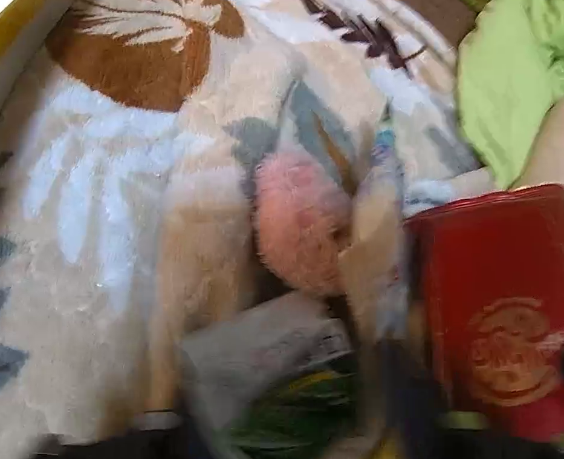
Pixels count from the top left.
Of the surface at x=524, y=34 and the surface at x=115, y=406, is the latter farther from the camera? Reply YES or NO. -> NO
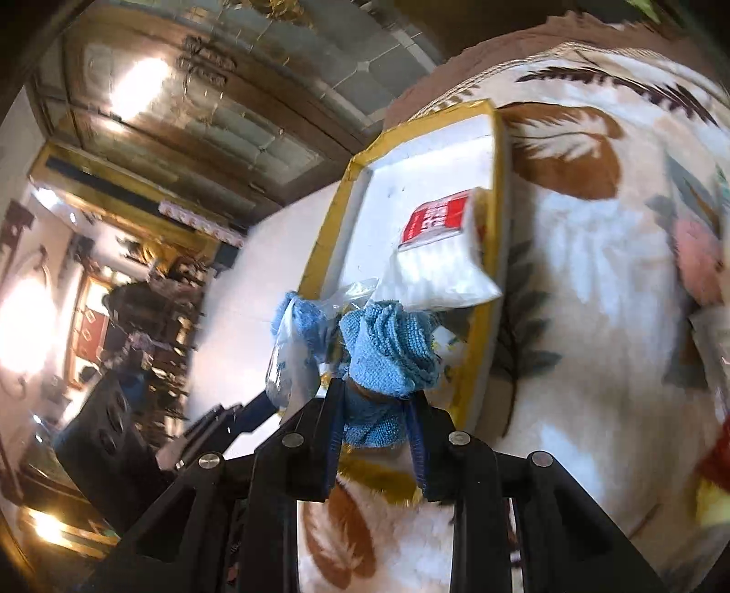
Of the surface at x=504, y=199 and the surface at x=334, y=410, is the latter farther from the camera? Reply YES or NO. -> NO
